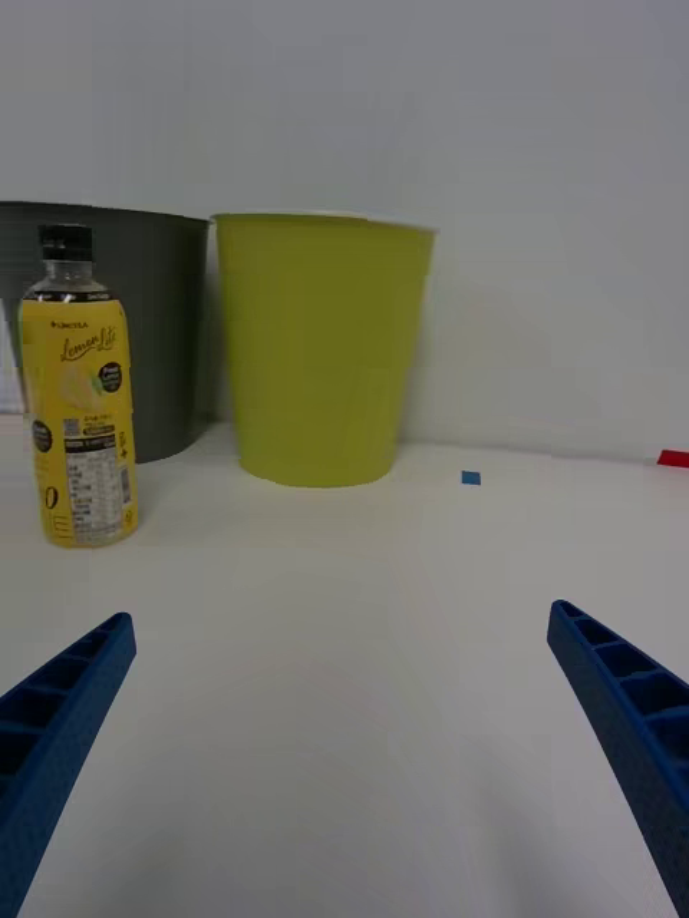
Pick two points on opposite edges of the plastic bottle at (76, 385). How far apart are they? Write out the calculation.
Physical span: about 20.4 cm
Opposite edges: (63, 225), (91, 547)
Span in the image = sqrt((91 - 63)^2 + (547 - 225)^2) = 323 px
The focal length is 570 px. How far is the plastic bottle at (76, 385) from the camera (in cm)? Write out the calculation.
Depth = focal length * physical span / span in the image = 570 * 20.4 / 323 = 36.0 cm
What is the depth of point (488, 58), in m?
0.523
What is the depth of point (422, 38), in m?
0.525
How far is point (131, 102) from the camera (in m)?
0.576
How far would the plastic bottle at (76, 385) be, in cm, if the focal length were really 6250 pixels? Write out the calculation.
Depth = focal length * physical span / span in the image = 6250 * 20.4 / 323 = 394.7 cm
